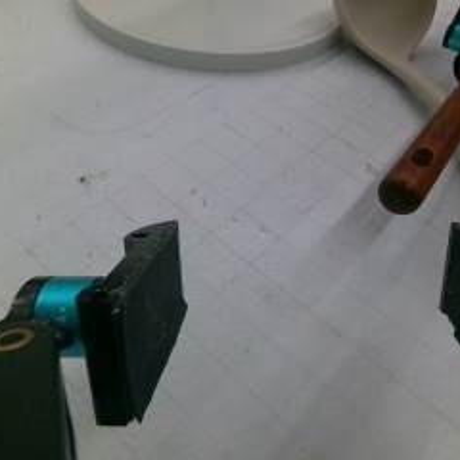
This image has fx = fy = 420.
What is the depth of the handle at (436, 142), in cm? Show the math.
True span ~ 1.7 cm
Edge pixels: (421, 131), (452, 154)
Apparent span = sqrt((452 - 421)**2 + (154 - 131)**2) = 39 px
Depth = focal length * true span / apparent span = 420 * 1.7 / 39 = 18.3 cm
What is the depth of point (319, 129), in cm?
24.0
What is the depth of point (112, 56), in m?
0.262
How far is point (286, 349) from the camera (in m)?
0.158
